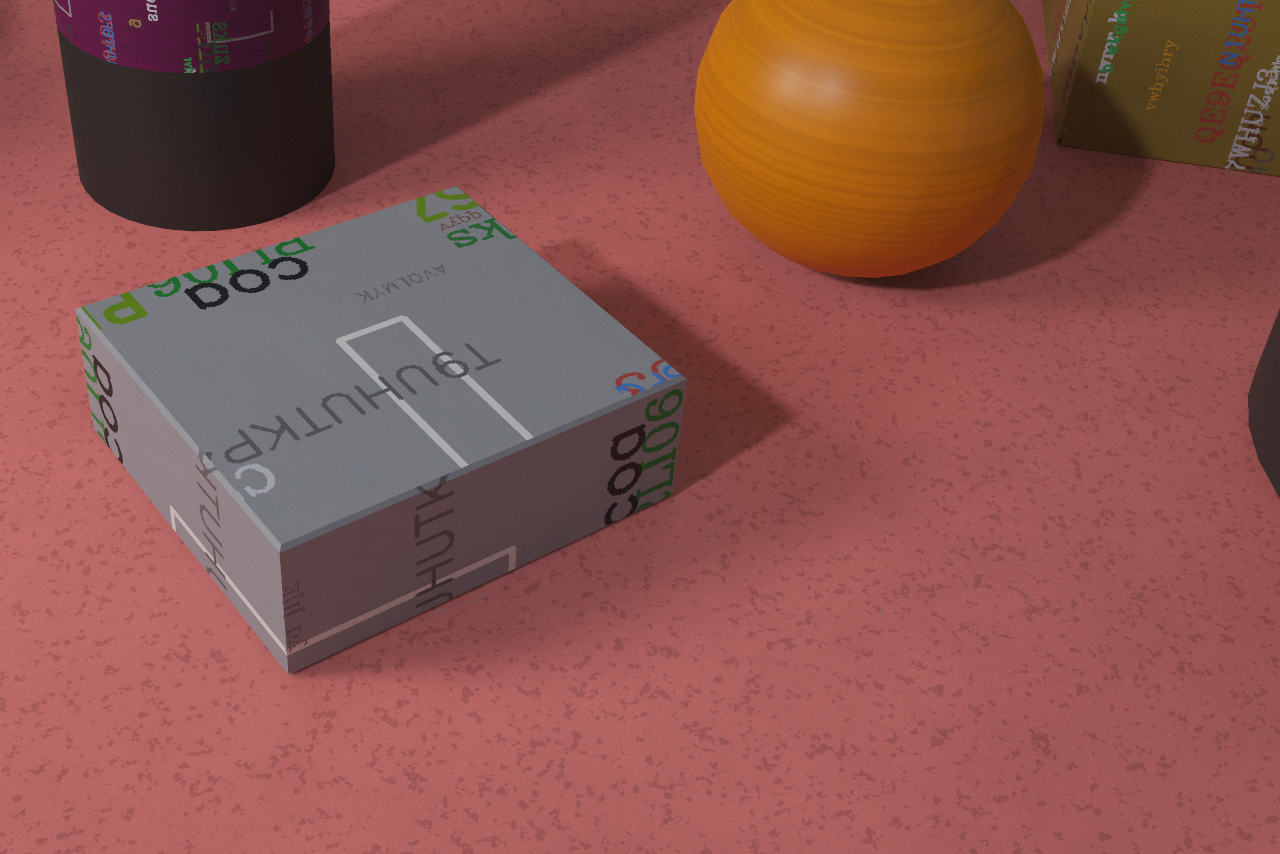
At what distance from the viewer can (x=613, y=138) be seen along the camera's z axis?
1.432 feet

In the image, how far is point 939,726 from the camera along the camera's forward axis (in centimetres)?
29.4

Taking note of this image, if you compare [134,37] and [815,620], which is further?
[134,37]

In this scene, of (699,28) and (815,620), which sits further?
(699,28)

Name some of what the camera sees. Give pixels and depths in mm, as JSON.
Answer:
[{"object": "box", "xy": [378, 417], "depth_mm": 298}]

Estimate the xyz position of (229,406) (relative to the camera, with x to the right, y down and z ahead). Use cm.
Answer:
(-7.1, -0.4, 29.7)

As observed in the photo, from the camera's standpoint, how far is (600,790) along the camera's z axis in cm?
27.8

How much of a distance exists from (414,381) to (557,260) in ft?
0.307

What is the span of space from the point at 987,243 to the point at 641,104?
100 mm

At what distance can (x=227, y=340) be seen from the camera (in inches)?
12.25

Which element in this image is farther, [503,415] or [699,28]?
[699,28]

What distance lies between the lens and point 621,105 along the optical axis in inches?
17.71

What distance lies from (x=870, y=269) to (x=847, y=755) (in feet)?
0.415

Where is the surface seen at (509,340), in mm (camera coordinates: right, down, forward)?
(-24, -16, 318)

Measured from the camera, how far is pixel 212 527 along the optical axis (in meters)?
0.295

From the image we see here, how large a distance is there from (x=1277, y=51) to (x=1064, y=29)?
6.1cm

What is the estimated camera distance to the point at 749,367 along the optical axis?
0.367 m

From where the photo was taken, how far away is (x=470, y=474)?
0.291 m
